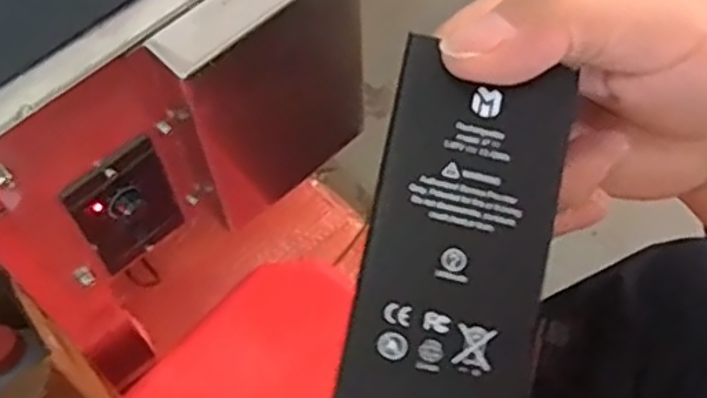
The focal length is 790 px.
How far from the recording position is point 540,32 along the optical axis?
0.596 feet

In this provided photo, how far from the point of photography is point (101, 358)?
1.888 ft

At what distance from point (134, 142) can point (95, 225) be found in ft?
0.18

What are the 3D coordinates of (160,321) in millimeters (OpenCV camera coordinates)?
(-266, 169, 1086)

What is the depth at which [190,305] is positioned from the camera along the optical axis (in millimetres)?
1113

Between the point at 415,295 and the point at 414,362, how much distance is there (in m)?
0.01

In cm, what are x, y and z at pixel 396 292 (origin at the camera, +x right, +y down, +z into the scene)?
(1.0, 2.2, 18.6)

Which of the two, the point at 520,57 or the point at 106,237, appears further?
the point at 106,237

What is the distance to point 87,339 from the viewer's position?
54.5cm

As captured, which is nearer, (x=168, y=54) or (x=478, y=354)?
(x=478, y=354)

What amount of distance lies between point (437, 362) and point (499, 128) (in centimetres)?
5.8

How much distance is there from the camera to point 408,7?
1458 millimetres

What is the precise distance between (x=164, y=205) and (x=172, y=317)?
648 mm

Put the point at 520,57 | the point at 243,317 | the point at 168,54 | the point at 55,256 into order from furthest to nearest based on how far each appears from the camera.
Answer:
the point at 243,317
the point at 55,256
the point at 168,54
the point at 520,57

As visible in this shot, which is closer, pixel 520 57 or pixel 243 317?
pixel 520 57

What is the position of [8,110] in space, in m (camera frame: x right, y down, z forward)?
(-0.163, -0.042, 0.368)

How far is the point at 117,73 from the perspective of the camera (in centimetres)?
39.9

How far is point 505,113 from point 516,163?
12 millimetres

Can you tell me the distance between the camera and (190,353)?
59.5cm

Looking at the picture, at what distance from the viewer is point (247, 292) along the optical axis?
61.9cm

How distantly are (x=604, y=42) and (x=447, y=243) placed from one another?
0.06m

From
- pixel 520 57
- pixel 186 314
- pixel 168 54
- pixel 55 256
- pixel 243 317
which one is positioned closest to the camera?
pixel 520 57

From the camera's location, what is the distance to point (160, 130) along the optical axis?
0.44 meters
